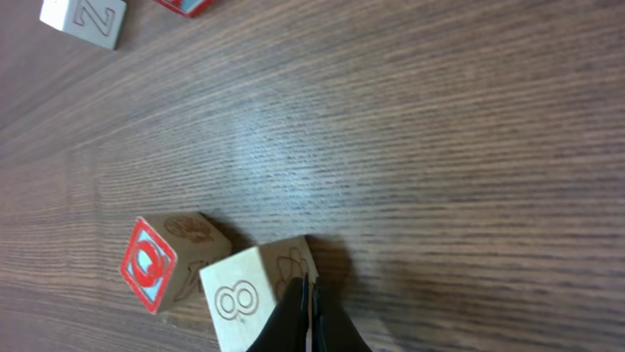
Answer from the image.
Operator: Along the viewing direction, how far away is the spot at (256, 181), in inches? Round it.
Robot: Roughly 5 in
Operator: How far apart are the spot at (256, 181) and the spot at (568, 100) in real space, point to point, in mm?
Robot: Roughly 111 mm
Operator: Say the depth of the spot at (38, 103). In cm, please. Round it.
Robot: Roughly 25 cm
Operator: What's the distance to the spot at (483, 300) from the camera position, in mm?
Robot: Roughly 94 mm
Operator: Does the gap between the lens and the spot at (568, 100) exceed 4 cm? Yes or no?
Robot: Yes
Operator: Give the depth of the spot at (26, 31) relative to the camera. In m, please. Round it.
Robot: Roughly 0.27 m
